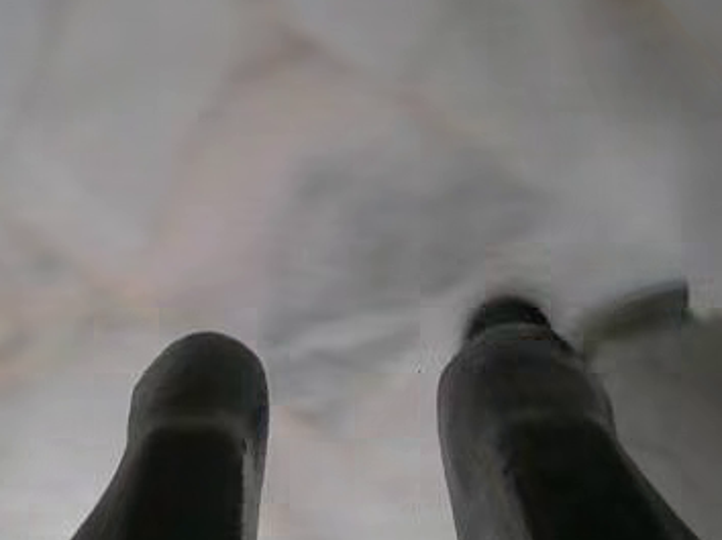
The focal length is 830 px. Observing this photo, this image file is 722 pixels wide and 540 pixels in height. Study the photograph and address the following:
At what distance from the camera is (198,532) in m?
0.061

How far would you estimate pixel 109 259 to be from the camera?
0.639m

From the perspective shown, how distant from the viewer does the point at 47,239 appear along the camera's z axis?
0.645 m

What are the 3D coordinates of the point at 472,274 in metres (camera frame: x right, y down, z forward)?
(0.079, 0.004, 0.610)

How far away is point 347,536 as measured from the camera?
633mm

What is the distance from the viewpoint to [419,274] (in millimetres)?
615

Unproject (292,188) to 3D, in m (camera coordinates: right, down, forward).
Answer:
(-0.052, -0.060, 0.622)

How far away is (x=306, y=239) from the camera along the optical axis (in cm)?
62.3

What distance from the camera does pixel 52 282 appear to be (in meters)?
0.645

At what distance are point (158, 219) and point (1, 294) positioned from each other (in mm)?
148

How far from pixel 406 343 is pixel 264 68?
0.228 metres

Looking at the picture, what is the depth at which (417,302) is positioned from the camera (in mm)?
616

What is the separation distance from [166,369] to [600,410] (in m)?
0.045

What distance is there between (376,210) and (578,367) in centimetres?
52.7

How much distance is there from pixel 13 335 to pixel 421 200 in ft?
1.121

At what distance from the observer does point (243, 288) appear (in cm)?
63.0

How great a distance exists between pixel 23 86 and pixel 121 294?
184 millimetres

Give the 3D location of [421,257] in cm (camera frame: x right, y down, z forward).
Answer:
(4.3, -0.8, 61.4)
